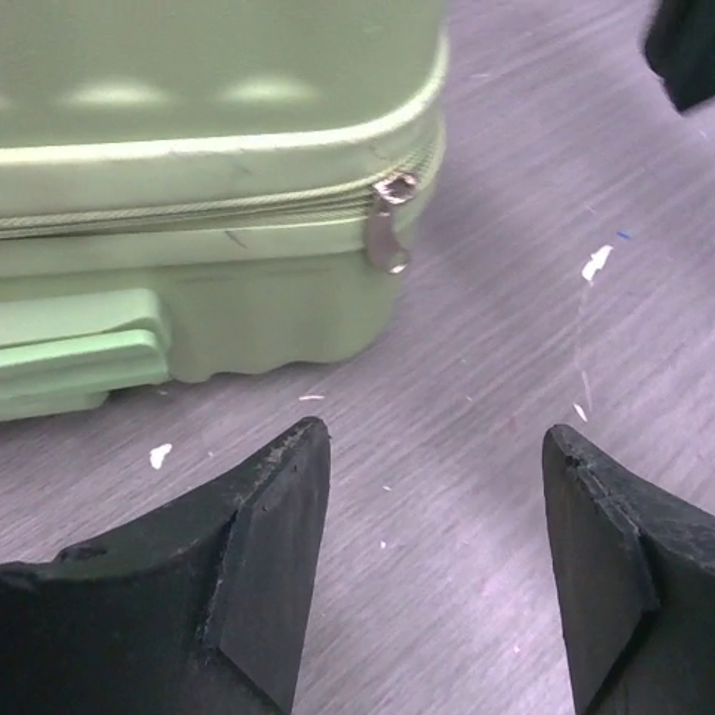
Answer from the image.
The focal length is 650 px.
### After img = np.flipud(img), which side of the zip at (368, 200) is the luggage at (127, 175) on, right or left?
Left

### Suppose the zip at (368, 200) leans over sideways onto the luggage at (127, 175). Which side of the zip at (368, 200) should be propped, right or left, camera's view?
Left

